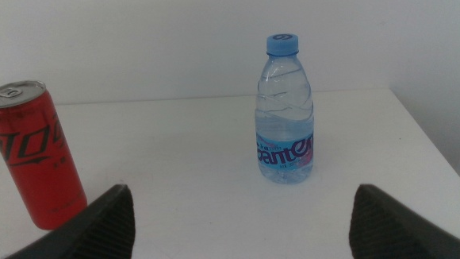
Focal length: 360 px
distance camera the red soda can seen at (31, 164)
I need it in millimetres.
331

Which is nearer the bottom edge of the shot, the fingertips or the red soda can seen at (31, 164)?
the fingertips

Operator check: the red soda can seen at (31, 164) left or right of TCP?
left

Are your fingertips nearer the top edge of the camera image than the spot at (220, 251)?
yes

